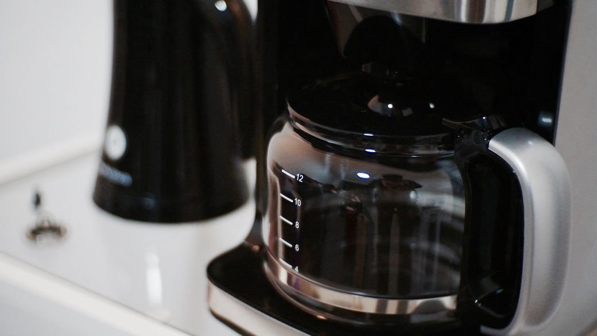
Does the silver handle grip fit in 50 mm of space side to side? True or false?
True.

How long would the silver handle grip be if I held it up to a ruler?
127 mm.

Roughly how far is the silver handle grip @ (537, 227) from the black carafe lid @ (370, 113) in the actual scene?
154 mm.

